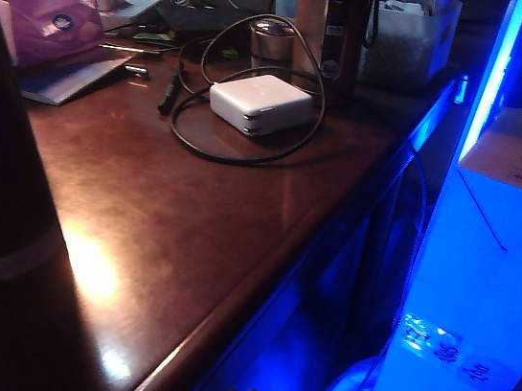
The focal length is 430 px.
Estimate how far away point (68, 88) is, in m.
0.461
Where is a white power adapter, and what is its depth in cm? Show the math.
Position in the image: (261, 104)
Edges: (216, 113), (310, 96)
Apparent size = √((310 − 216)² + (113 − 96)²) = 96 px
True size ≈ 9.5 cm
Distance from the camera = focal length × true size / apparent size = 430 × 9.5 / 96 = 42.6 cm
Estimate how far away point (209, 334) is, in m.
0.228
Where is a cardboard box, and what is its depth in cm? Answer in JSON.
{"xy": [498, 278], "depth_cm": 34.9}
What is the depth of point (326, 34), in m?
0.440
